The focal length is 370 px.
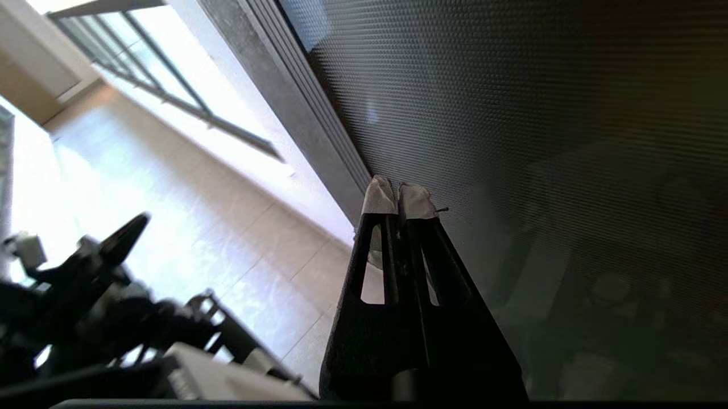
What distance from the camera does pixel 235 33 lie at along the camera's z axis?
759 millimetres

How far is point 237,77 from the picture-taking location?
90.0 cm

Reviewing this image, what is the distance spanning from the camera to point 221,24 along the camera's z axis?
2.515 feet
